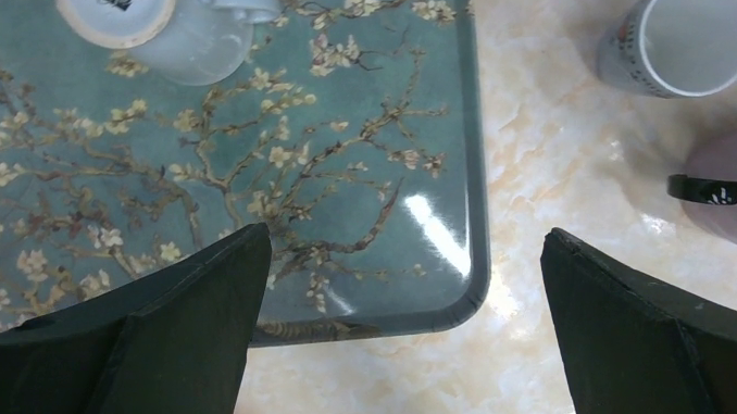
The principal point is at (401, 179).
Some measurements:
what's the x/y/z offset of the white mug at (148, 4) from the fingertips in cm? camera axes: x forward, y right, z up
10.2, -13.6, 11.3

